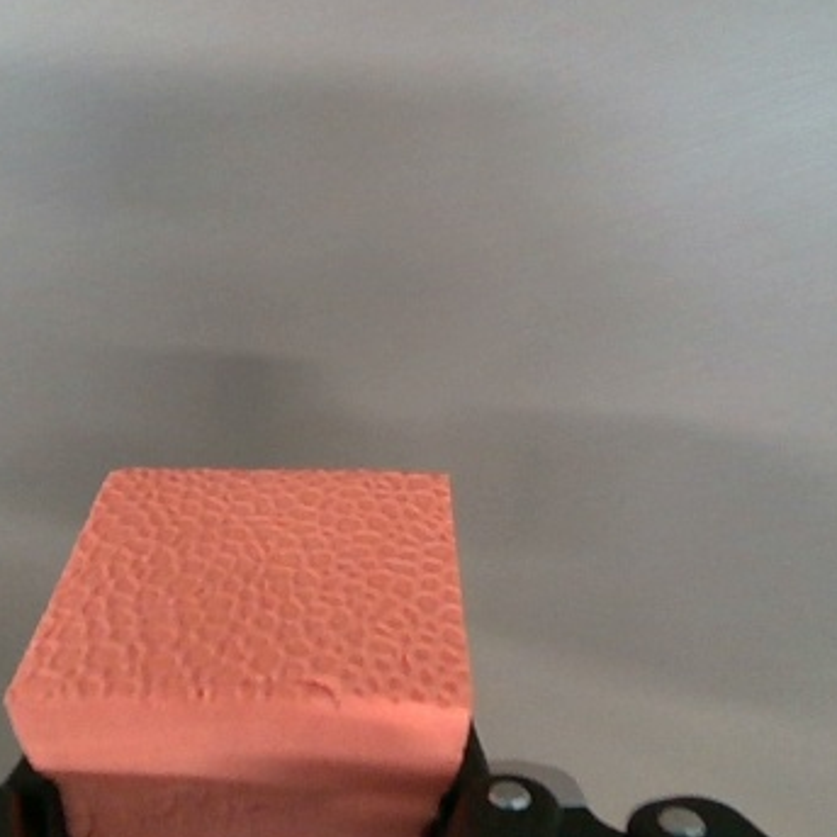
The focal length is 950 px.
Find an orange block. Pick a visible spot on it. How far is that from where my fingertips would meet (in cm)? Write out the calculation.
Where the fingertips would meet: pixel (267, 711), depth ≈ 16.4 cm
Orange block: pixel (239, 694), depth ≈ 12.0 cm
Forward = object depth − fingertip depth = 12.0 − 16.4 = -4.4 cm
Right of the fingertips ≈ -0.1 cm
Down from the fingertips ≈ -1.8 cm
Distance = √(forward² + right² + down²) = √((-4.4)² + (-0.1)² + (-1.8)²) = 4.8 cm
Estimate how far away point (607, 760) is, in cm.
26.9
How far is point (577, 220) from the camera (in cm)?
23.4
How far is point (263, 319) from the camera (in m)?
0.26
